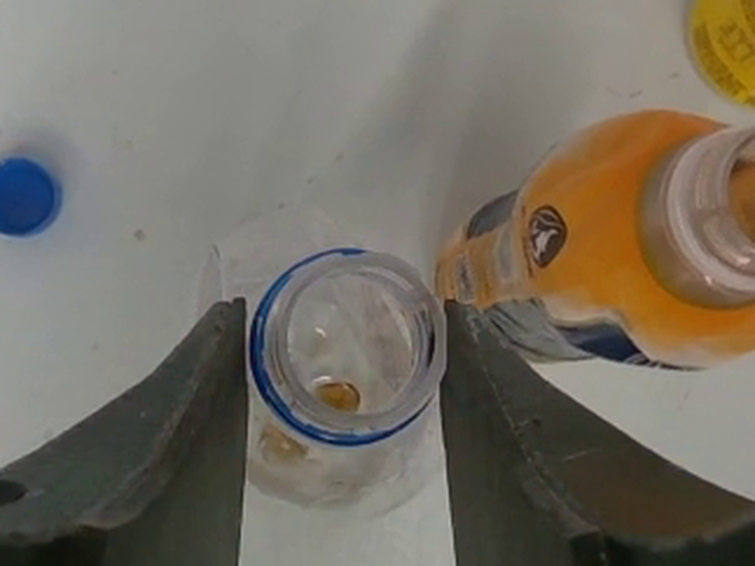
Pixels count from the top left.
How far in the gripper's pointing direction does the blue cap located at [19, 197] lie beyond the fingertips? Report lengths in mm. 151mm
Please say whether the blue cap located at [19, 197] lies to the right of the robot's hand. nope
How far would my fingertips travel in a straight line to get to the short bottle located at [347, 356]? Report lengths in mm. 5mm
